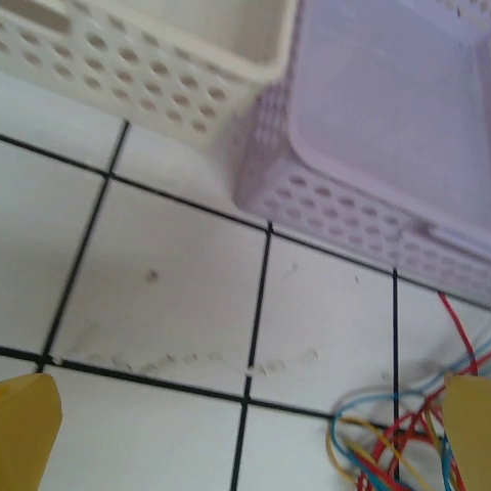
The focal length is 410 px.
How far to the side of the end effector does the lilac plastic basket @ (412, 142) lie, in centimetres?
right by 13.7
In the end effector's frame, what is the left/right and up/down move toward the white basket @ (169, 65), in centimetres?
left by 3.8 and up by 6.5
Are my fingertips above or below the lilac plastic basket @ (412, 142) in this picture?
below
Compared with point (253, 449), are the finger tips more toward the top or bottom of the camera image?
top
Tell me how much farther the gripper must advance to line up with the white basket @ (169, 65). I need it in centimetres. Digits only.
13.6
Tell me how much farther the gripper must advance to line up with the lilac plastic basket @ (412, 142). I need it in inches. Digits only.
10.8
